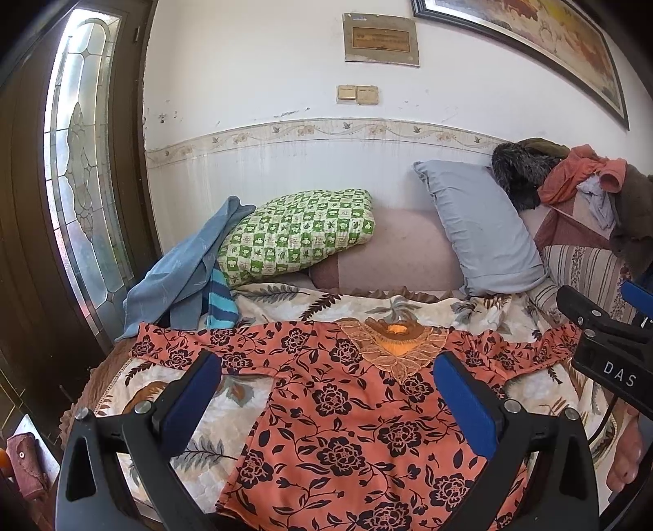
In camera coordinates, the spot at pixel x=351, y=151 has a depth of 36.0 inches.
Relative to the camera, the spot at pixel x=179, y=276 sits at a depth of 23.9 inches.
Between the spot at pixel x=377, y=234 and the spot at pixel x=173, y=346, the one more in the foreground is the spot at pixel x=173, y=346.
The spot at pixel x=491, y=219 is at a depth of 27.1 inches.
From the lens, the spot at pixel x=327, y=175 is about 38.2 inches away.
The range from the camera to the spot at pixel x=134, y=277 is 36.8 inches.
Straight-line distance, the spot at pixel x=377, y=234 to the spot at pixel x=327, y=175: 14.2 inches.
